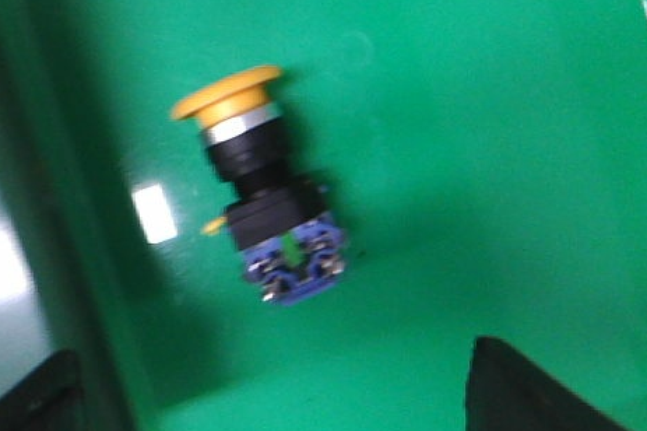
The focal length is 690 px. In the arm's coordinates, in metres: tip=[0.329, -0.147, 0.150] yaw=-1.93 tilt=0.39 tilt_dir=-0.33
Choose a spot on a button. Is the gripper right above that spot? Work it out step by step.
Button: pixel (256, 200)
Spot straight below the gripper: (292, 310)
Error right in the picture ~ -0.010 m
Error up in the picture ~ 0.039 m
Picture right, in the arm's axes = (cos(yaw), sin(yaw)) = (cos(-1.93), sin(-1.93)) = (-0.352, -0.936)
Picture up, in the arm's axes = (-sin(yaw), cos(yaw)) = (0.936, -0.352)
Move = error right * picture right + error up * picture up = -0.010 * (-0.352, -0.936) + 0.039 * (0.936, -0.352) = (0.040, -0.004) m
Target = tip + move = (0.329, -0.147) + (0.040, -0.004) = (0.369, -0.151) m
Length of the move = sqrt(0.040**2 + (-0.004)**2) = 0.040 m
Lined up (within 0.02 m)? 0.040 >= 0.02, so no
